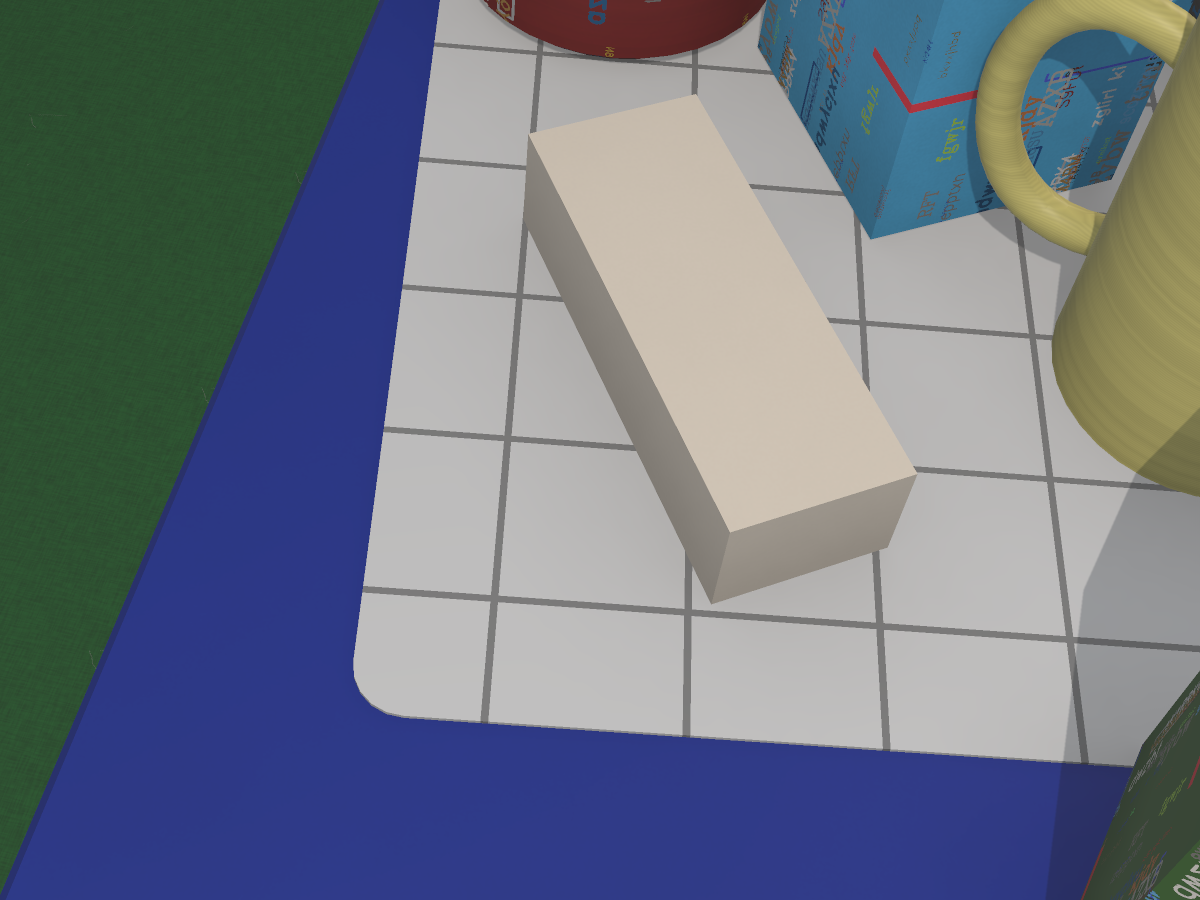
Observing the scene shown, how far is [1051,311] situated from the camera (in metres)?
0.419

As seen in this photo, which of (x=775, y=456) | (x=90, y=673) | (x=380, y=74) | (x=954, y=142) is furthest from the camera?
(x=90, y=673)

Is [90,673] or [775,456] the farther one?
[90,673]

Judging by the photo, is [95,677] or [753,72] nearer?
[95,677]

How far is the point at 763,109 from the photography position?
0.449 meters

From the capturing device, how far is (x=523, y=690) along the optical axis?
0.353 meters

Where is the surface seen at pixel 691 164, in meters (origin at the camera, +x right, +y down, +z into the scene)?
(0.020, -0.064, 0.397)

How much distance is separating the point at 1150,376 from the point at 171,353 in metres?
1.056

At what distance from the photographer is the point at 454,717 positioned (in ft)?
1.144

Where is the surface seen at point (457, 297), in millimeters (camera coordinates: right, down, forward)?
(-33, -35, 407)

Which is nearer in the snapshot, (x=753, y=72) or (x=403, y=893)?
(x=403, y=893)

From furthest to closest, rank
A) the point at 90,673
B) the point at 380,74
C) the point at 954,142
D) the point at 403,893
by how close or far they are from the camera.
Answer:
the point at 90,673, the point at 380,74, the point at 954,142, the point at 403,893

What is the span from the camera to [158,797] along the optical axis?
336 millimetres

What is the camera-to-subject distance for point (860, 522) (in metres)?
0.363

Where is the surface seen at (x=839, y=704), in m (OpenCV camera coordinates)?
(0.048, 0.051, 0.357)

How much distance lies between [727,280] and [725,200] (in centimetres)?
2.3

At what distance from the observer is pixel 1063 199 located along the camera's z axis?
1.312ft

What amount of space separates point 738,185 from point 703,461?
7.5 centimetres

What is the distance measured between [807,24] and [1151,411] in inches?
4.97

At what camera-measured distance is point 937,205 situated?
424 mm

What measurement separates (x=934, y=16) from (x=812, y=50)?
0.063 m

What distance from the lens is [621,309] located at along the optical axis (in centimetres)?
37.2

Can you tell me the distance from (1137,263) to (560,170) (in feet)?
0.409
